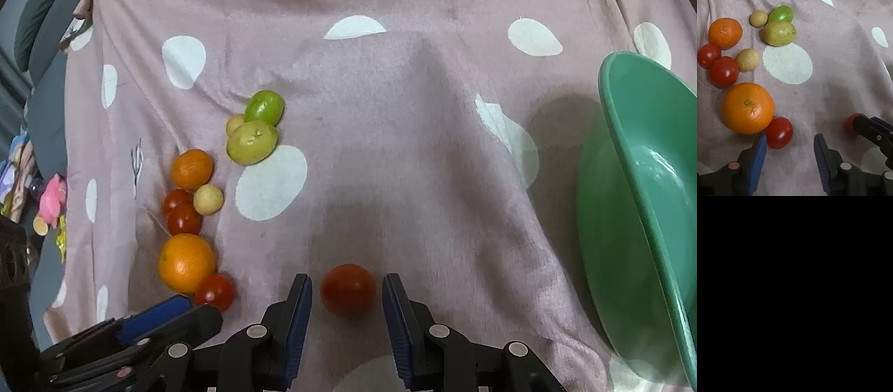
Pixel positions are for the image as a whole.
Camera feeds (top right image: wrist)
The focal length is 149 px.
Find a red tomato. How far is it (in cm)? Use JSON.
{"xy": [779, 132], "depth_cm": 11.7}
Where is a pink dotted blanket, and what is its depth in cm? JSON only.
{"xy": [840, 43], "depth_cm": 21.1}
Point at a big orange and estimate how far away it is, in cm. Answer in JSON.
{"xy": [747, 108], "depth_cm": 10.1}
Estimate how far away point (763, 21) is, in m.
0.18
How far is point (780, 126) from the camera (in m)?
0.12
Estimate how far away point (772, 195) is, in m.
0.10
